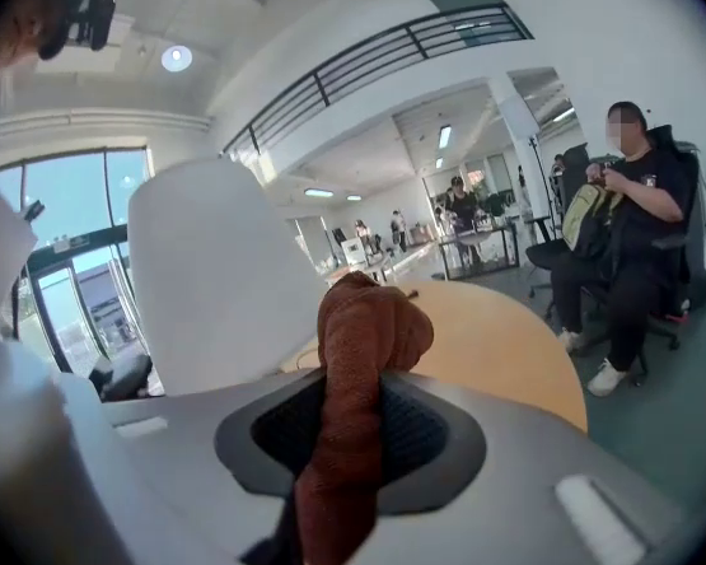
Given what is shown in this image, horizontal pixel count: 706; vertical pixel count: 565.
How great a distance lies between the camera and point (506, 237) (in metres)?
1.966

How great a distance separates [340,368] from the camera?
0.093 m

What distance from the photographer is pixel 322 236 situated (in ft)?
16.190

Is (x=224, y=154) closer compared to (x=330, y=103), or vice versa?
(x=330, y=103)

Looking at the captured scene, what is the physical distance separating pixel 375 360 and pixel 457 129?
13.921 feet

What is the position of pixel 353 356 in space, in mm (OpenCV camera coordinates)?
(0, 38, 95)

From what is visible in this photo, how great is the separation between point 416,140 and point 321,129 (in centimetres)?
176.5

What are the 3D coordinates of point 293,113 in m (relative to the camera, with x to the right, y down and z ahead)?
(-0.918, -2.542, 2.258)

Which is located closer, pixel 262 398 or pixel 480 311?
pixel 262 398

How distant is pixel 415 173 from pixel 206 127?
4.894m

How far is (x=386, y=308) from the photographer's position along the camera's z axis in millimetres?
106

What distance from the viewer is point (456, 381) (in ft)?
0.846

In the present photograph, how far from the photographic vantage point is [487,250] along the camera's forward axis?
86.44 inches

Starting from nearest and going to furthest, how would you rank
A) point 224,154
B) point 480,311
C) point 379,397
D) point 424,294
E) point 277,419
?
point 277,419 → point 379,397 → point 480,311 → point 424,294 → point 224,154

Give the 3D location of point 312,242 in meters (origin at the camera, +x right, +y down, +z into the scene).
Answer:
(-1.083, -1.062, 4.971)

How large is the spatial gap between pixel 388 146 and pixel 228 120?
3070 millimetres

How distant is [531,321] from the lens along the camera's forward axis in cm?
28.3

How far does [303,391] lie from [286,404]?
0.011 metres

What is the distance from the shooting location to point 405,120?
218.0 cm

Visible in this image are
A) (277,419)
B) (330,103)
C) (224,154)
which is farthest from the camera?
(224,154)

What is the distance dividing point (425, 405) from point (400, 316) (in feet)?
0.175

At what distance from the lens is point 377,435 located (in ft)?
0.264

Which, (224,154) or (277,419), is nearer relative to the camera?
(277,419)
